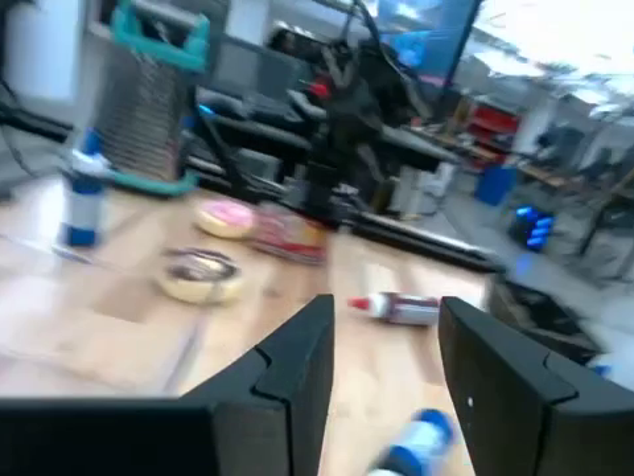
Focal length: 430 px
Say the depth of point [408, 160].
I'd estimate 120.5 cm.

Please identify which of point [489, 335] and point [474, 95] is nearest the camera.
Going with point [489, 335].

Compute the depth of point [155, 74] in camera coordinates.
Approximately 60.5 cm.

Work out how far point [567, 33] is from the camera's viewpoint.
Depth: 451.4 cm.

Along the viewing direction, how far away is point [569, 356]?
49.5 cm or so.

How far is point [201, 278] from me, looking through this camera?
42.1 cm.

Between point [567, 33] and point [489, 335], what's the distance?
~567.0 cm

